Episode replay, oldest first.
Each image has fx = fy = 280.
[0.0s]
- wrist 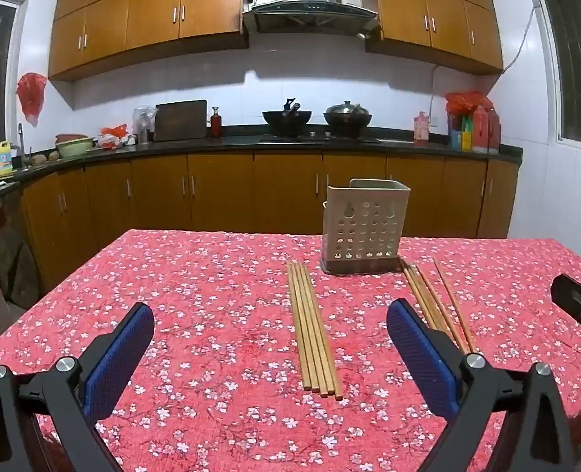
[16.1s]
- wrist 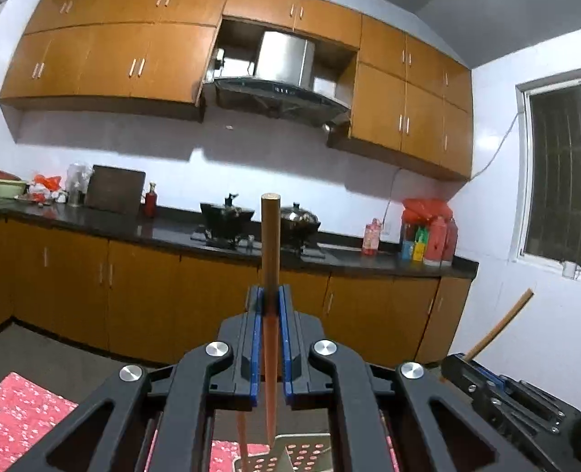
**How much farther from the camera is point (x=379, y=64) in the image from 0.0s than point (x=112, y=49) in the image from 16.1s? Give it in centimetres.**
63.9 centimetres.

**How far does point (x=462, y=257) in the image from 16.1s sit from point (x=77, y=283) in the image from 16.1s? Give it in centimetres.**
255.8 centimetres.

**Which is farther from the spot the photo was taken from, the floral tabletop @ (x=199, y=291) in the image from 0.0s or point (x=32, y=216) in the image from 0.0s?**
Point (x=32, y=216) in the image from 0.0s.

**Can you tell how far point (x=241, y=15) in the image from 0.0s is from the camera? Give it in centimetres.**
133.0 centimetres.

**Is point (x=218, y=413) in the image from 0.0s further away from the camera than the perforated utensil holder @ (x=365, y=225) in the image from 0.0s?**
No.

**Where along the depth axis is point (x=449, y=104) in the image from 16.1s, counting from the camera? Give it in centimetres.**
173.0 centimetres.

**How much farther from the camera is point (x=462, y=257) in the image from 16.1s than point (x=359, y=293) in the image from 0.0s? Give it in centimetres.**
148.2 centimetres.

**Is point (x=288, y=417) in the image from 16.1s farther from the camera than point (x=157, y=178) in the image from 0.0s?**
No.

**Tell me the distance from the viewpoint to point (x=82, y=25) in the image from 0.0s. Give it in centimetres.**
120.2 centimetres.

